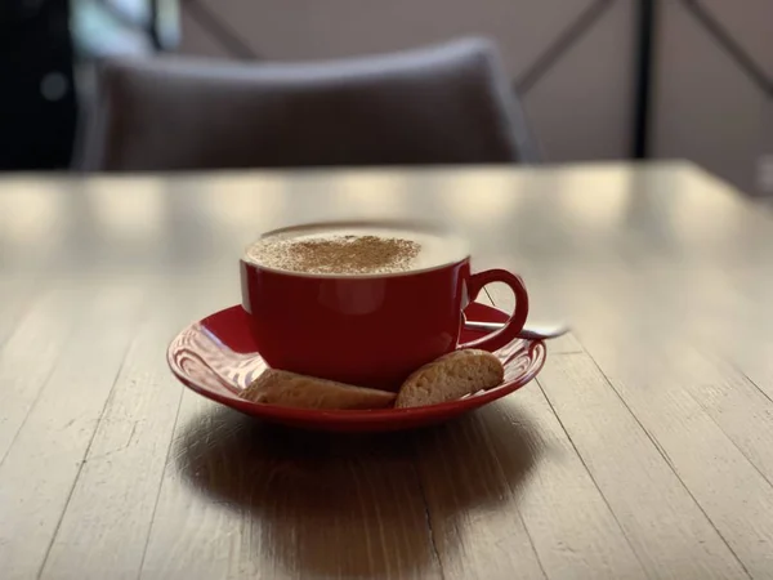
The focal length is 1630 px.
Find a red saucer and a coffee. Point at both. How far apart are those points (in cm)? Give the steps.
Red saucer: pixel (238, 365), depth ≈ 72.2 cm
Coffee: pixel (357, 250), depth ≈ 70.4 cm
Difference in the image plane ≈ 7.3 cm
Depth difference = 72.2 − 70.4 = 1.8 cm
Distance = √(difference in the image plane² + depth difference²) = √(7.3² + 1.8²) = 7.5 cm
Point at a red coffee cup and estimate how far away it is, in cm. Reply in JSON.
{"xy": [367, 315], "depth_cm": 66.7}
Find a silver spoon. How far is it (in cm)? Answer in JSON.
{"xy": [524, 333], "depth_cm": 73.8}
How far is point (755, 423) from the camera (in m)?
0.68
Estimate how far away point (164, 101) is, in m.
1.51
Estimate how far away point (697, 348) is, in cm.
76.4
